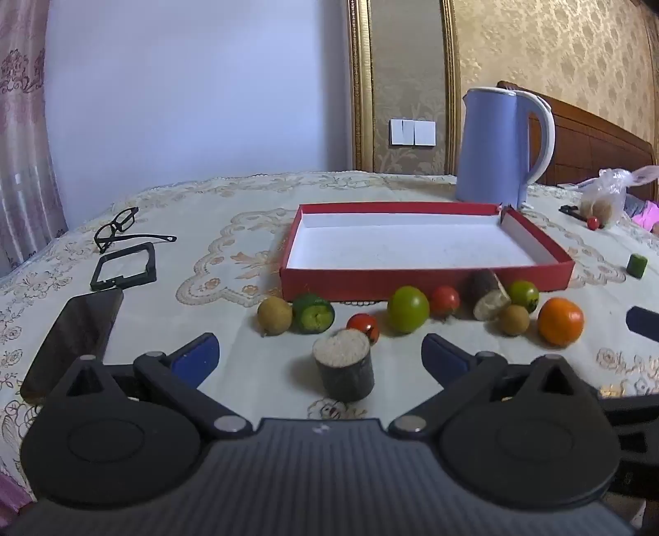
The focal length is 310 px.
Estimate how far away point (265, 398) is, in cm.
18.1
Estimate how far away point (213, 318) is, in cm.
25.5
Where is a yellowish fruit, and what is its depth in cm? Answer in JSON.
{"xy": [275, 313], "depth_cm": 22.8}
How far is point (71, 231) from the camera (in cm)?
50.9
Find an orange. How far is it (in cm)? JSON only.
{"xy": [559, 317], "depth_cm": 18.7}
